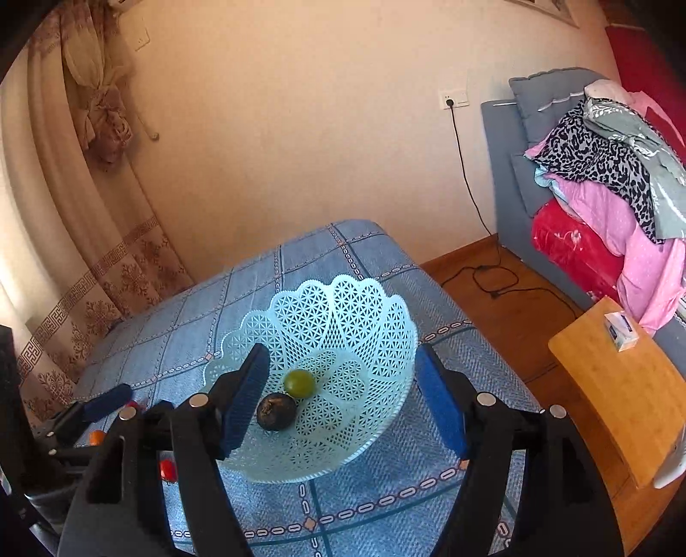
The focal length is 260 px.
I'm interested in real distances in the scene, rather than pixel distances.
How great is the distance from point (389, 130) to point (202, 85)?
2.877 feet

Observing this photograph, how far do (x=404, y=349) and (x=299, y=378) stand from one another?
3.95 inches

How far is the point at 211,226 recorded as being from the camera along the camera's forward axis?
1.122m

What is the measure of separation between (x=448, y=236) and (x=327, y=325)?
1300mm

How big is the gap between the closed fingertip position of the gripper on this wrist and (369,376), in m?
0.118

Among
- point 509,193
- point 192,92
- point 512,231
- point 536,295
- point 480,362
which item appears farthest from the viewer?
point 512,231

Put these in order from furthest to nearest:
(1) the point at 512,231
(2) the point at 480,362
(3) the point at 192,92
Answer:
(1) the point at 512,231, (3) the point at 192,92, (2) the point at 480,362

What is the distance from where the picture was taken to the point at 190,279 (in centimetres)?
117.8

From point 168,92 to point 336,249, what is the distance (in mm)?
1120

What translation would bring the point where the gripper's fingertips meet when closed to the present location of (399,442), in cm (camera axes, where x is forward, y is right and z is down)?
(4.7, 4.6, 9.1)

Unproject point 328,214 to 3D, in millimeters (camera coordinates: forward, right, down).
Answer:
(1209, -54, -315)

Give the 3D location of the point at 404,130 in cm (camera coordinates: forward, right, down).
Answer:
(106.1, 30.1, -70.3)

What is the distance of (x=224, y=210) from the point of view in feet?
3.611

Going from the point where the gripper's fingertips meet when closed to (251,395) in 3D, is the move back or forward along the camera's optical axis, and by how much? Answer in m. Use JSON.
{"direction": "back", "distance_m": 0.035}

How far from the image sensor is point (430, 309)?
0.939ft

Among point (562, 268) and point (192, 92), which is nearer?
point (192, 92)

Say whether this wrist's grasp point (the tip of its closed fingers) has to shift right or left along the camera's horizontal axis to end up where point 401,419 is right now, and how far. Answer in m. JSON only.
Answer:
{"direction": "right", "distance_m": 0.050}

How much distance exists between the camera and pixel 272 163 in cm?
104.1

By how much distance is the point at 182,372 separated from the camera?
33.5 cm

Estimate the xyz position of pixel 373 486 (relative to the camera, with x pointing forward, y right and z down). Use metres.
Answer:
(0.150, 0.025, 0.151)

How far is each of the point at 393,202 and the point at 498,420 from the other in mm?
1269

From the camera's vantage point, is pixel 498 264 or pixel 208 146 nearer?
pixel 208 146

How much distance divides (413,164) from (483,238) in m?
0.677

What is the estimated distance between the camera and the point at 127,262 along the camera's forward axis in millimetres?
724

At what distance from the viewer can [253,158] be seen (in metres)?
1.011

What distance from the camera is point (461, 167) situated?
1191mm

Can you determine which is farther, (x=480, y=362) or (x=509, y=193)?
(x=509, y=193)
